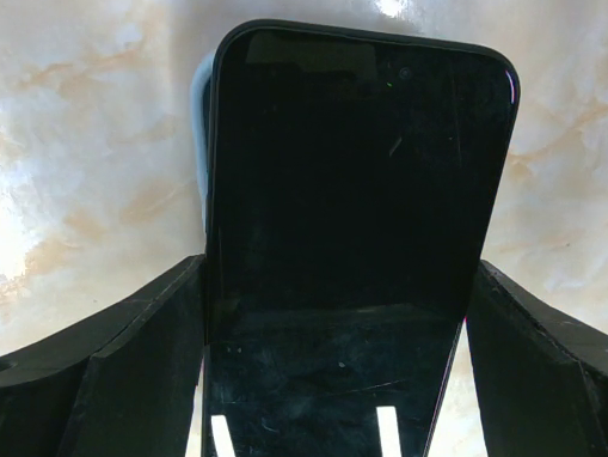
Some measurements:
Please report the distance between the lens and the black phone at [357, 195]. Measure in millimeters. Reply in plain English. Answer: That's 126 millimeters.
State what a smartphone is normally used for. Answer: It is normally used for making calls, sending messages and running apps.
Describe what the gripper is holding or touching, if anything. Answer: The gripper is holding a dark, flat, phone-like device between its two jaws.
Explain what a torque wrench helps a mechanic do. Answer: It helps a mechanic tighten a bolt or nut to a specific torque.
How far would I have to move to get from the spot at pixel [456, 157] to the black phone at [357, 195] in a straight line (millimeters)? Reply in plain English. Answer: It's about 26 millimeters.
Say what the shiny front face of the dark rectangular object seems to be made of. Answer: Glass or glossy plastic
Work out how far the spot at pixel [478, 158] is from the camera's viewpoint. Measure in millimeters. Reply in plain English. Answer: Close to 125 millimeters.
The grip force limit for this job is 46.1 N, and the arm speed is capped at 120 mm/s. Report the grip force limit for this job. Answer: The grip force limit is 46.1 N.
